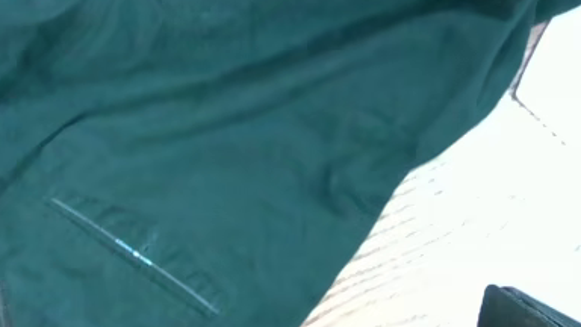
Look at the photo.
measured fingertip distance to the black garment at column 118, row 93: 9.4 inches
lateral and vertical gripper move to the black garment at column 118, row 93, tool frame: 3.4 inches to the left, 1.5 inches down
